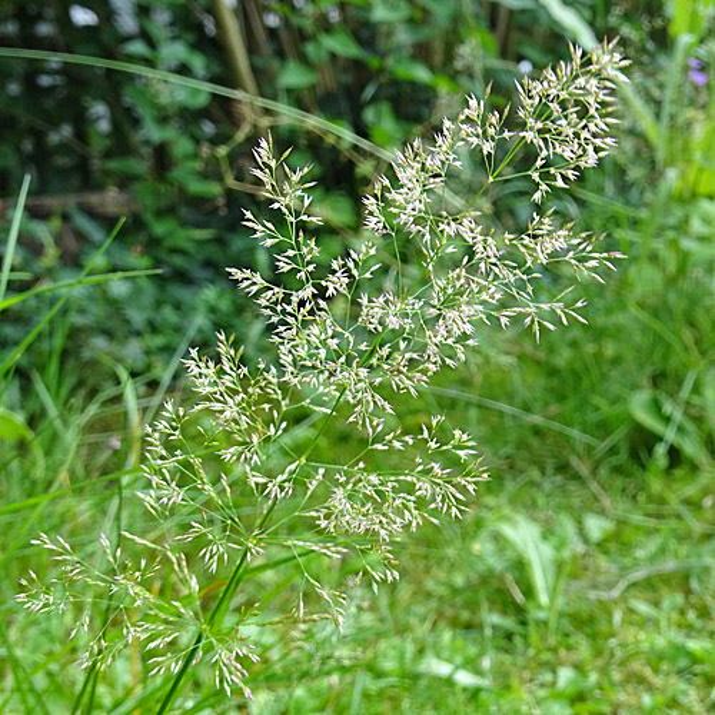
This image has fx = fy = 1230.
[request] Depth reading at the green grass blade near (516, 413)?
[reply] The range from the camera to the green grass blade near (516, 413) is 53.4 cm.
[request] Point (295, 342) or point (392, 459), farther from camera?
[reply] Of point (295, 342) and point (392, 459), the one farther from the camera is point (392, 459).
[request] If you stretched a string from the green grass blade near (516, 413) straight to the tall grass clump near (339, 393), how long would it be?
[reply] The distance separating the green grass blade near (516, 413) and the tall grass clump near (339, 393) is roughly 24.2 cm.
[request] Under 60 cm from the camera, the tall grass clump near (339, 393)? True or false?
[reply] True.
